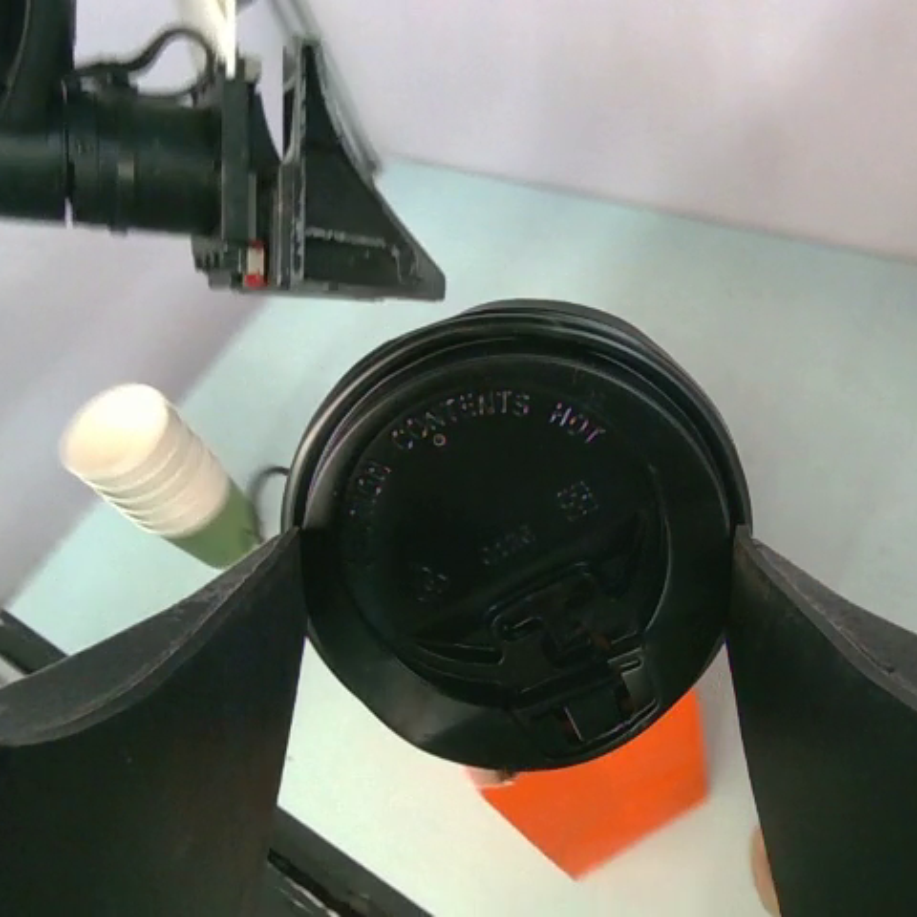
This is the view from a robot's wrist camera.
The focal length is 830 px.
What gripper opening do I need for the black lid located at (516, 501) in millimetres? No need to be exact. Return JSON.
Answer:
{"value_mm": 84}
